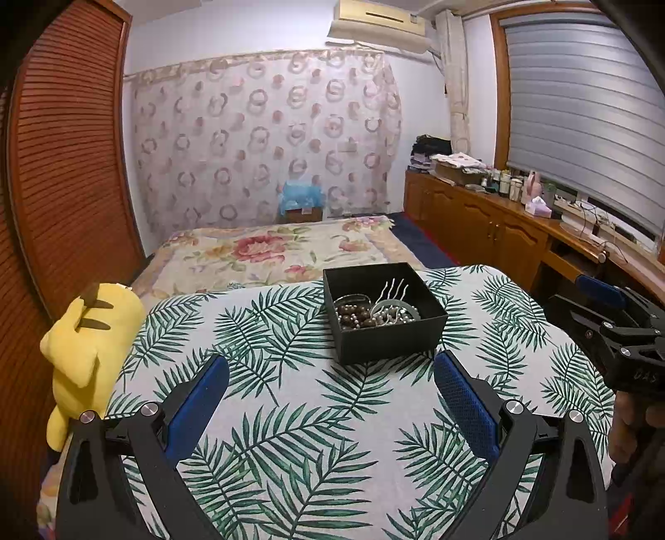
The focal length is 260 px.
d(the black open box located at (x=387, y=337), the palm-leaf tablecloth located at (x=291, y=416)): 12.9cm
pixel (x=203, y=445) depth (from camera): 18.8cm
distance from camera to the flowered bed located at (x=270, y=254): 115.6cm
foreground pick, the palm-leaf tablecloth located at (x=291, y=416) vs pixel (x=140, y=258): The palm-leaf tablecloth located at (x=291, y=416)
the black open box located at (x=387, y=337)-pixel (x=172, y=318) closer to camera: The black open box located at (x=387, y=337)
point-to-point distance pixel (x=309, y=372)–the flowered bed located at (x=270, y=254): 94.9cm
